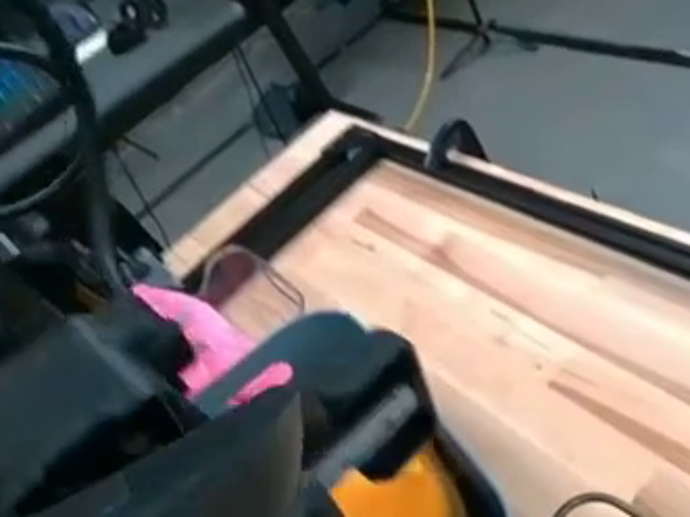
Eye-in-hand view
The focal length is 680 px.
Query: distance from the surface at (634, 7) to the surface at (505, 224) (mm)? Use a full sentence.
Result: The distance from the surface at (634, 7) to the surface at (505, 224) is 2254 mm.
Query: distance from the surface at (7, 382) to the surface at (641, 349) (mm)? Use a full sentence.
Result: The distance from the surface at (7, 382) to the surface at (641, 349) is 447 mm.
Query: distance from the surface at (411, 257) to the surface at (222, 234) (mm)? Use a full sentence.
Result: The distance from the surface at (411, 257) to the surface at (222, 234) is 319 mm.
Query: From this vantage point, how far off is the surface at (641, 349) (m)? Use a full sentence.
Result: Relative to the camera, the surface at (641, 349) sits at a depth of 0.498 m.
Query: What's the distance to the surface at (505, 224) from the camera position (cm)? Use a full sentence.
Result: Relative to the camera, the surface at (505, 224) sits at a depth of 67.5 cm.
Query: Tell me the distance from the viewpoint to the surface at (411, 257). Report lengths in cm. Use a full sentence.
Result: The depth of the surface at (411, 257) is 71.0 cm.
